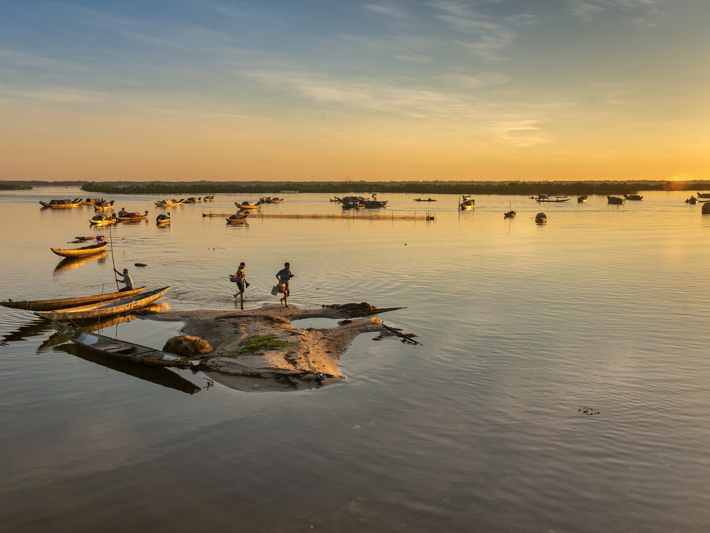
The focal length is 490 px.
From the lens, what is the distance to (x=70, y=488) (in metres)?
9.25

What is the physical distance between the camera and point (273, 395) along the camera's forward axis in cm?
1364

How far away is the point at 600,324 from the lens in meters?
21.8

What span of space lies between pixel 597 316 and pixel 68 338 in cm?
2229

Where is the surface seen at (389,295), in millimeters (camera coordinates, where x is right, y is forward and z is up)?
(1878, 26992, -1589)

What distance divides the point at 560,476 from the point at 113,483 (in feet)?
29.1

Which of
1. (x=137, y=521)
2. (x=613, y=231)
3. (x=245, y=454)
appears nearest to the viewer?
(x=137, y=521)

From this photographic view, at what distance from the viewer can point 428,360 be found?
16883 mm

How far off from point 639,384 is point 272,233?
4944 centimetres

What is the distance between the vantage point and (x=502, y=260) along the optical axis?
4139cm

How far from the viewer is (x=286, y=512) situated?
8.80 metres

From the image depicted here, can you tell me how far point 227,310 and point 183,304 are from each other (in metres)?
3.26

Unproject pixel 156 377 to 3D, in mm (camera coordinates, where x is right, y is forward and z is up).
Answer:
(-6270, 15259, -3501)

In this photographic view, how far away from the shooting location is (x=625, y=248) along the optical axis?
49.6m

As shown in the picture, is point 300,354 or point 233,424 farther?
point 300,354

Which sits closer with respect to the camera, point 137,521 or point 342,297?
point 137,521

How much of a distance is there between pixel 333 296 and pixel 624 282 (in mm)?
18978

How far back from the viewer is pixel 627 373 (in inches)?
626

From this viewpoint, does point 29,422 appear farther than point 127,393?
No

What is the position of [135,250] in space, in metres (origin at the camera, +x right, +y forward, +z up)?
(-20.22, 44.41, 1.42)

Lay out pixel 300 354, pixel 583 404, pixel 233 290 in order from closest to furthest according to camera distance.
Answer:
1. pixel 583 404
2. pixel 300 354
3. pixel 233 290

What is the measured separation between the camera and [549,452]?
11.0 meters

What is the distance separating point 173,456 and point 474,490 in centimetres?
632
